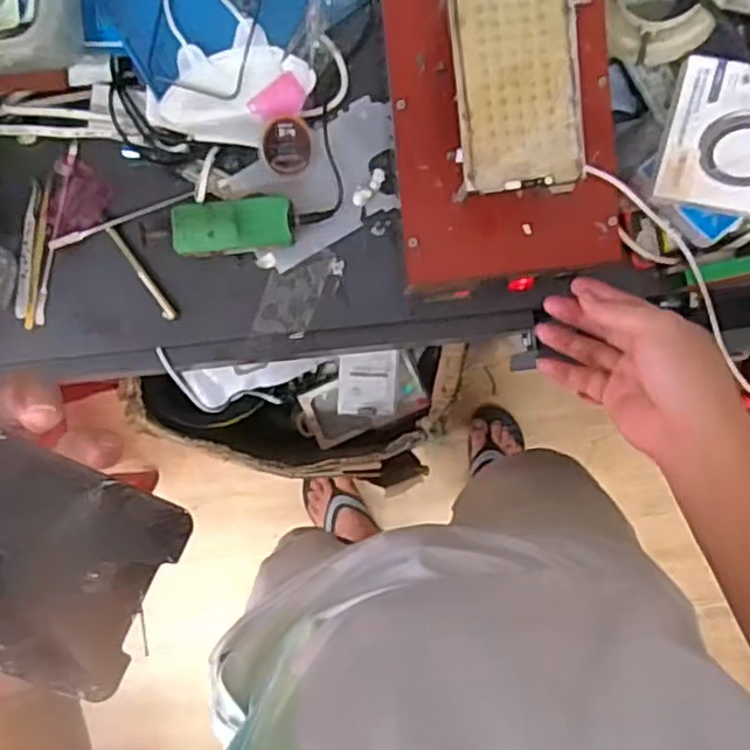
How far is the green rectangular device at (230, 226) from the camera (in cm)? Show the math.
Edges: (166, 234), (295, 223)
Actual size ≈ 10.8 cm
Apparent size = √((295 - 166)² + (234 - 223)²) = 129 px
Focal length ≈ 720 px
Depth = focal length · actual size / apparent size = 720 · 10.8 / 129 = 60.3 cm
